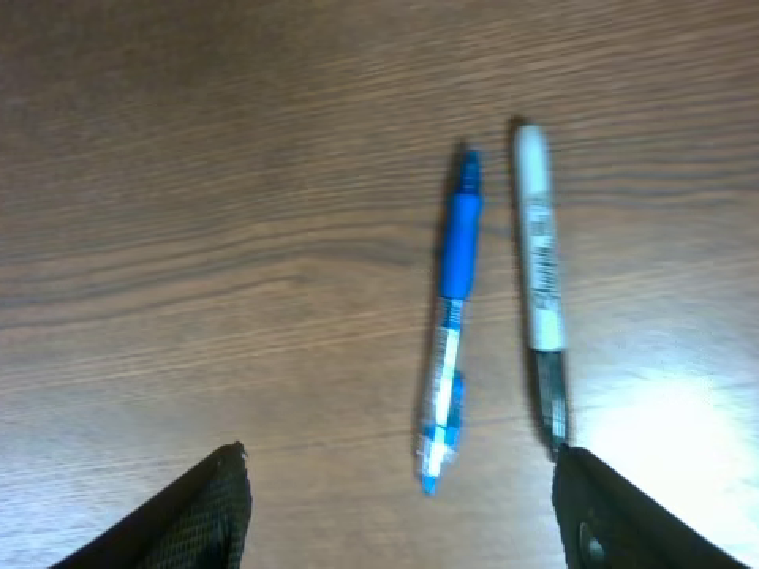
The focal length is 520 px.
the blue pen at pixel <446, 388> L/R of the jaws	right
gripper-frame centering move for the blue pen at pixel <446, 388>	right: 17 mm, down: 59 mm
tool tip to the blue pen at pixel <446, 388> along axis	107 mm
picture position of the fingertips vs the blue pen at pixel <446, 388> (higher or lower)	lower
